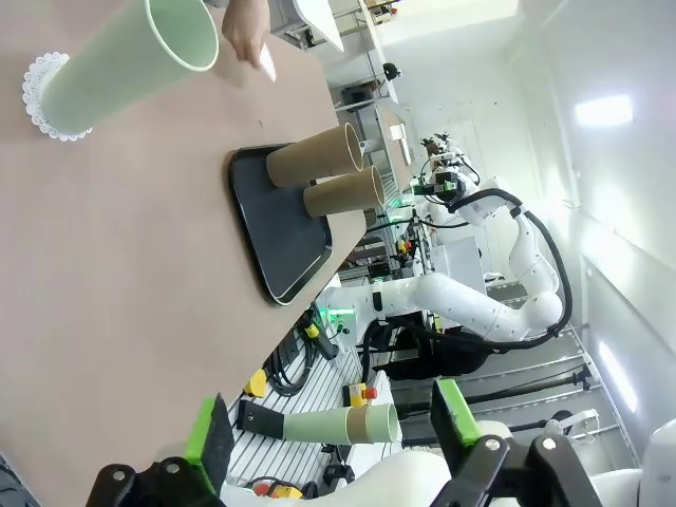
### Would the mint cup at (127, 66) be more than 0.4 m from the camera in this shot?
no

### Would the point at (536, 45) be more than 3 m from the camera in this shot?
yes

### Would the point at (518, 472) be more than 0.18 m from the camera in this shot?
no

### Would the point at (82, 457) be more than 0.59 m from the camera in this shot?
no

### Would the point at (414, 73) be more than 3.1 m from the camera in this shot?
yes

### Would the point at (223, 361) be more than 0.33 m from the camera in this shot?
yes

